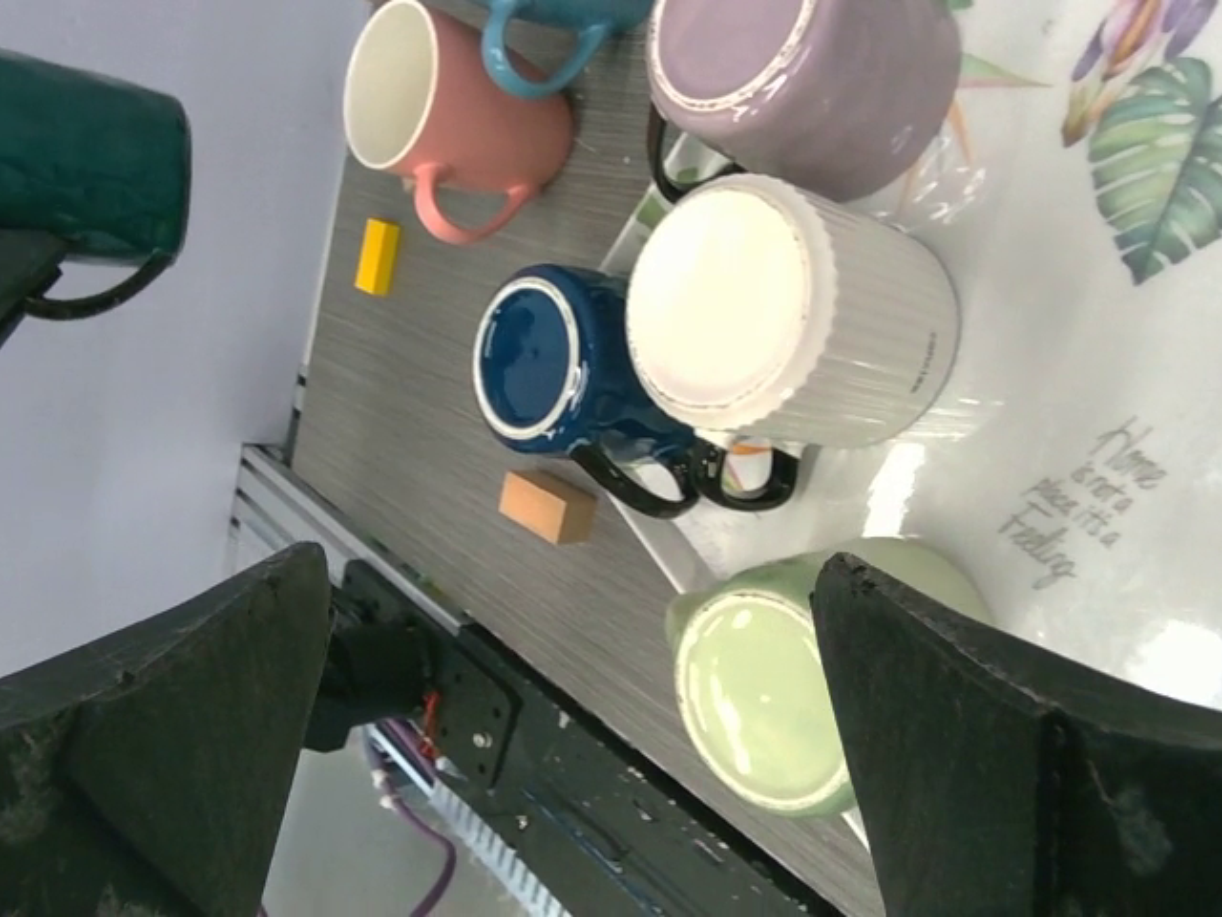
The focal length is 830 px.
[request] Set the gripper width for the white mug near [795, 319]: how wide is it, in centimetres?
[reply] 7.7 cm.
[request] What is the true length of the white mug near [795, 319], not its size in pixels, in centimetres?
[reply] 12.1 cm.
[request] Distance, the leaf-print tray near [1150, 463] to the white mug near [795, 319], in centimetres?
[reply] 12.9 cm.
